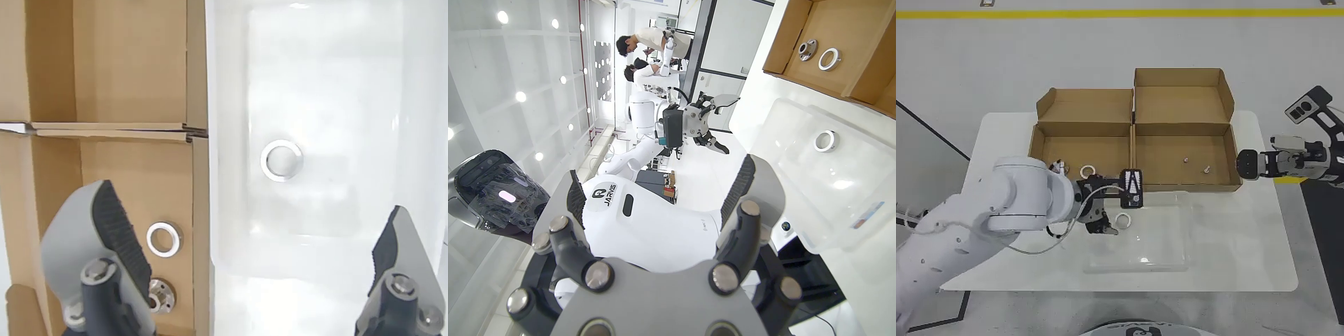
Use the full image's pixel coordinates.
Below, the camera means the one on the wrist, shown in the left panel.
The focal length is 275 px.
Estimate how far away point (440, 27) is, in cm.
25.0
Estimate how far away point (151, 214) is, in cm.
38.4
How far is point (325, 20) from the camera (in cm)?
30.0
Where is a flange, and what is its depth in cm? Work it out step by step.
Pixel: (161, 299)
Opposite edges: (162, 279), (162, 312)
Size in the image = 312 − 279 = 33 px
Physical size ≈ 4.8 cm
Distance = focal length × physical size ÷ size in the image = 275 × 4.8 ÷ 33 = 40.0 cm
